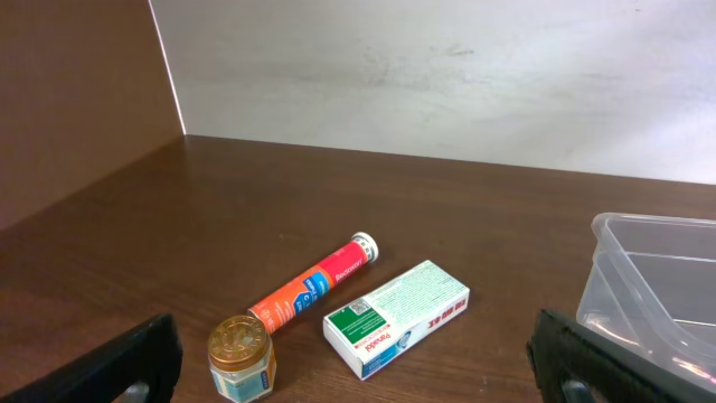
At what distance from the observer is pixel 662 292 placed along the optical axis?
320 millimetres

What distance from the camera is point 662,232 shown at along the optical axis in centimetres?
29.9

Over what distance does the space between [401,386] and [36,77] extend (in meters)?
0.587

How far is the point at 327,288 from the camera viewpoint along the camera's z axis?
33.0 centimetres

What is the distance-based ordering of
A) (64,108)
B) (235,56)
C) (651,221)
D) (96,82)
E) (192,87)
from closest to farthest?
(651,221) → (64,108) → (96,82) → (235,56) → (192,87)

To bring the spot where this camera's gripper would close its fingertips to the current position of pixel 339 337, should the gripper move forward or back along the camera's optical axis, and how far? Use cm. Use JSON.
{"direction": "forward", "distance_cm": 17.7}

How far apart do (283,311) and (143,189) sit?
0.369 meters

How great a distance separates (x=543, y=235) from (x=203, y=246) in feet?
1.294

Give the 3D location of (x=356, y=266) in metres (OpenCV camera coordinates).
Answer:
(-0.003, 0.063, 0.354)

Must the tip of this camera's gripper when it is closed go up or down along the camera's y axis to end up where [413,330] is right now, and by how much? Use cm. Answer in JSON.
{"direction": "down", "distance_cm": 6.6}

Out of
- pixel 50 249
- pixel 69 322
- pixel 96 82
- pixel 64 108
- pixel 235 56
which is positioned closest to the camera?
pixel 69 322

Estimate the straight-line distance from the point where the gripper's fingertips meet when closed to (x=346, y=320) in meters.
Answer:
0.196

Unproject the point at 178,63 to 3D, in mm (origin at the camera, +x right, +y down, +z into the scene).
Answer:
(-338, -260, 674)

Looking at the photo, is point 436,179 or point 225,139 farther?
point 225,139

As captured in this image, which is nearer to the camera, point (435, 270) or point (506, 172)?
point (435, 270)

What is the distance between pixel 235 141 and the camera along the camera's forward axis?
705 millimetres

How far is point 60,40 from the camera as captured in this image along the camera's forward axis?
501 mm

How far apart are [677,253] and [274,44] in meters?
0.596

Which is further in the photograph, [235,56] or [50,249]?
[235,56]

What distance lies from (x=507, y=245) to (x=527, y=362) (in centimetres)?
15.3

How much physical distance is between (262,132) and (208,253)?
349 millimetres

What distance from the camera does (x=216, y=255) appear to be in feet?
1.311

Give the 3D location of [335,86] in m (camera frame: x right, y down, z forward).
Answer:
(-0.041, -0.195, 0.612)

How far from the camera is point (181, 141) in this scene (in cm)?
71.7

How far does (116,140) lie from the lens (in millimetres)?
600

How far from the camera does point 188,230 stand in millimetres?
445

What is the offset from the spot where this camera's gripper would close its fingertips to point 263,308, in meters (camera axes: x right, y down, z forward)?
(-0.077, 0.053, 0.200)
